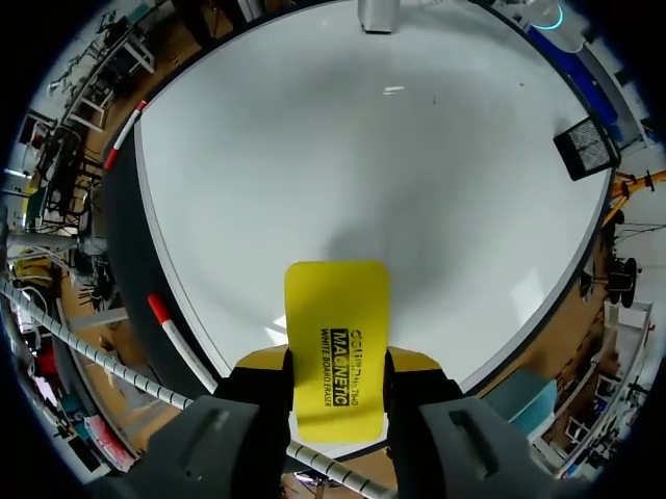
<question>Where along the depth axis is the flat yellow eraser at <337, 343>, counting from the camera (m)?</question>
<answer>The depth of the flat yellow eraser at <337, 343> is 0.093 metres.</answer>
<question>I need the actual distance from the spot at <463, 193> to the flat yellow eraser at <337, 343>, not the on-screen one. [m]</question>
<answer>The 3D distance between the spot at <463, 193> and the flat yellow eraser at <337, 343> comes to 0.170 metres.</answer>
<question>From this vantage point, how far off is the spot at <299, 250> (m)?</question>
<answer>The spot at <299, 250> lies at roughly 0.177 metres from the camera.</answer>
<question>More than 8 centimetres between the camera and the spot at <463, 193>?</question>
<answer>yes</answer>
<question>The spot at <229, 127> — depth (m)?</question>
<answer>The camera is separated from the spot at <229, 127> by 0.186 metres.</answer>
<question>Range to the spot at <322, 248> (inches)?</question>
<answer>The distance between the lens and the spot at <322, 248> is 7.0 inches.</answer>
